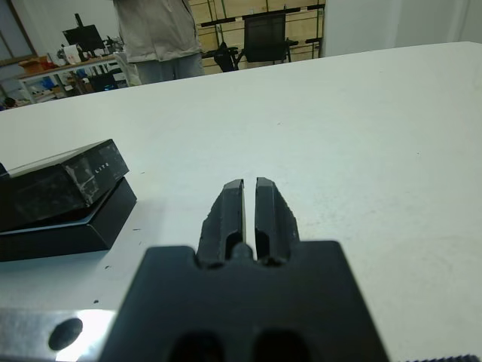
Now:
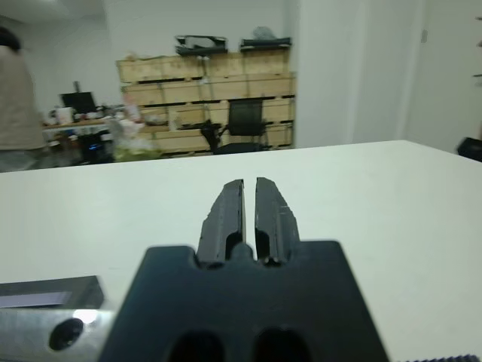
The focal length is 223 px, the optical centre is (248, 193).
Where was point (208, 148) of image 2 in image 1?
hidden
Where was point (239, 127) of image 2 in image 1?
[258, 52]
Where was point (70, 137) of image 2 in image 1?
[83, 80]
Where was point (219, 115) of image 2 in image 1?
[234, 36]
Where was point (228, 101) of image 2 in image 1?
[243, 18]
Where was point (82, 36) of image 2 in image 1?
out of view
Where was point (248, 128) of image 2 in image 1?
[268, 52]
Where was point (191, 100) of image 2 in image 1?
[201, 22]
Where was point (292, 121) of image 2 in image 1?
[320, 39]
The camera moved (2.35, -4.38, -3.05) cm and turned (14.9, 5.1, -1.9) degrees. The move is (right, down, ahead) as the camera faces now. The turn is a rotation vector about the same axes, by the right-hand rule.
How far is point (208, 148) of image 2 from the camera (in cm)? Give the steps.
In image 1: hidden, so can't triangulate
Depth by eye ≈ 288.0 cm
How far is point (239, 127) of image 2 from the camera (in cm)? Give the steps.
In image 1: (258, 52)
Lens distortion: small
Without the rotation = (258, 52) rotated by (-14.9, -5.1, 1.9) degrees = (241, 123)
Shift in y = 123 − 127 = -4 px, too small to triangulate
Depth by eye ≈ 249.4 cm
